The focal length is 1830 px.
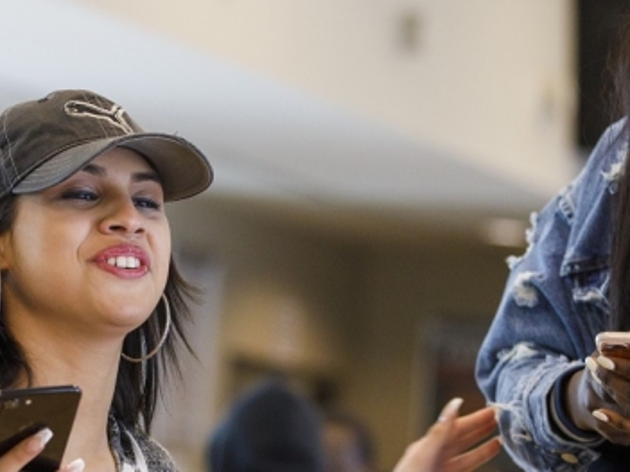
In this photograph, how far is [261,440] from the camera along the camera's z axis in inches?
198

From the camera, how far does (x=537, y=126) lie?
28.5ft

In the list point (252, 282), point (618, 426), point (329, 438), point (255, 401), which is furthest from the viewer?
point (252, 282)

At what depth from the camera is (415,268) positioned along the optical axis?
502 inches

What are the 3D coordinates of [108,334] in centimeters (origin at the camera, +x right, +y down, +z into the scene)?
(-24, 12, 214)

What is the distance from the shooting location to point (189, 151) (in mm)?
2180

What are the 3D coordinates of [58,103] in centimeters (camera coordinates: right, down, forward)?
(-31, -16, 219)

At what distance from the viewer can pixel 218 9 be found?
18.3 feet

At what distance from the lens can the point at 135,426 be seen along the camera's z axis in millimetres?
2303

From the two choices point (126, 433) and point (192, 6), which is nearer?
point (126, 433)

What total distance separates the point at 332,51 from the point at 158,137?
14.3 feet

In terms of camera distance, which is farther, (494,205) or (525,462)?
(494,205)

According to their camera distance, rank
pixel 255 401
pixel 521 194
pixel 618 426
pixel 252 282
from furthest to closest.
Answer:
1. pixel 252 282
2. pixel 521 194
3. pixel 255 401
4. pixel 618 426

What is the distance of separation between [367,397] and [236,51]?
7384 mm

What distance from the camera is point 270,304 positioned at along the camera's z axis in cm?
1119

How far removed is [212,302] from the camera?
32.9 ft

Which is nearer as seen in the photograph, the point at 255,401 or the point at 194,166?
the point at 194,166

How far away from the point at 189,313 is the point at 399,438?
10472 millimetres

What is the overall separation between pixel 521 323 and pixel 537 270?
73mm

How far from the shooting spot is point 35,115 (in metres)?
2.16

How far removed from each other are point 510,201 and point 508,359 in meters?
6.82

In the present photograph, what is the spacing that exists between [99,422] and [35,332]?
133 millimetres

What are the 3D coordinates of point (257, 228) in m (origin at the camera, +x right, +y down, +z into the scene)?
(-0.34, -0.04, 10.75)
